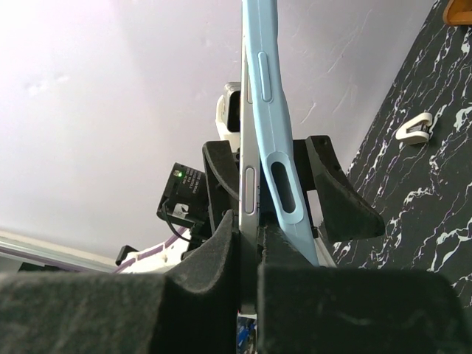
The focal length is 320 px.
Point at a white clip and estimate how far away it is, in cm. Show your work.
Position in the image: (419, 127)
Edges: (414, 117), (414, 144)
Apparent size = 144 − 117 = 27 px
True size ≈ 4.7 cm
Depth = focal length × true size / apparent size = 320 × 4.7 / 27 = 55.7 cm
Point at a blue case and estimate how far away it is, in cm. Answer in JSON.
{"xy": [273, 125], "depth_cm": 11.8}
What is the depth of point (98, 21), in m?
0.633
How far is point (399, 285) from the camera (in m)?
0.034
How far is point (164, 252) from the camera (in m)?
0.446
